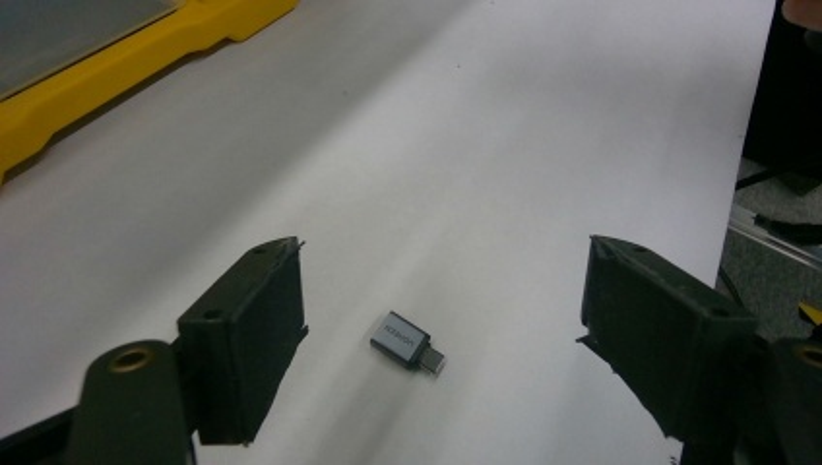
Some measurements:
Give the 3D coordinates of the small grey adapter relative to the camera origin, in millimeters, with the axis convention x forward, y right, z down.

(151, 0, 40)

